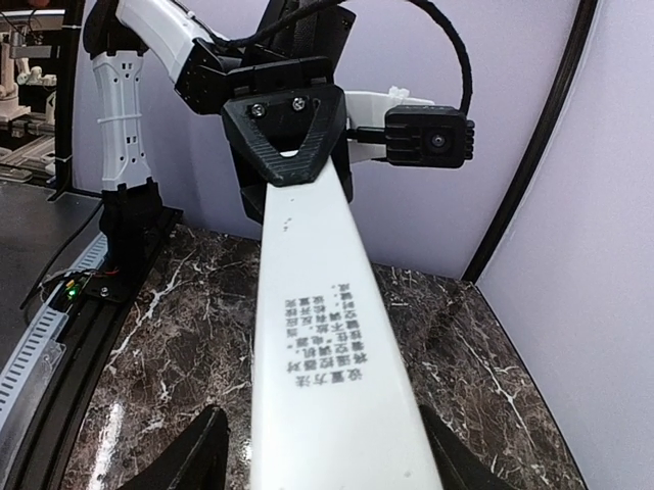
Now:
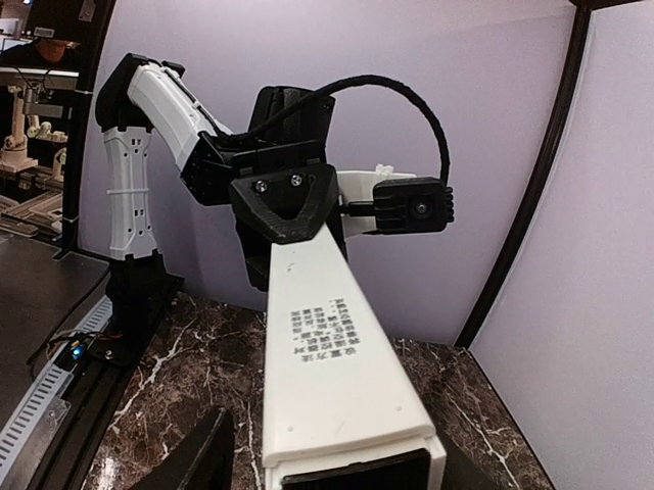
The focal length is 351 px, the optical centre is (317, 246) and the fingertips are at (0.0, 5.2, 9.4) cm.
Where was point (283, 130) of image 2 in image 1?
[295, 34]
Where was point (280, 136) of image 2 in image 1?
[291, 41]
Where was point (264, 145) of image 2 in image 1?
[266, 57]
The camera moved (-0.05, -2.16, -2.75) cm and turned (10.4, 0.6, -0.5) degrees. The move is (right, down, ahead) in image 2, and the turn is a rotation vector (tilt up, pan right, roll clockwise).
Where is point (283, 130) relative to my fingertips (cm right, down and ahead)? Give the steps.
Match in image 1: (295, 34)
Lens distortion: too large to triangulate
Depth: about 27.8 cm
Right of the camera: about -2.8 cm
Down from the camera: about -9.6 cm
Offset = (right, down, depth) - fingertips = (-2.8, -9.6, 27.8) - (0.0, 5.2, 9.4) = (-2.8, -14.8, 18.4) cm
Would closing now pinch that exact spot? no
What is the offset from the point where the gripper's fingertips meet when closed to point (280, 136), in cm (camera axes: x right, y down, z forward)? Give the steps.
Match in image 1: (291, 41)
Lens distortion: too large to triangulate
Depth: about 28.0 cm
Right of the camera: about -3.0 cm
Down from the camera: about -9.1 cm
Offset = (right, down, depth) - fingertips = (-3.0, -9.1, 28.0) - (0.0, 5.2, 9.4) = (-3.0, -14.3, 18.6) cm
Would closing now pinch that exact spot? no
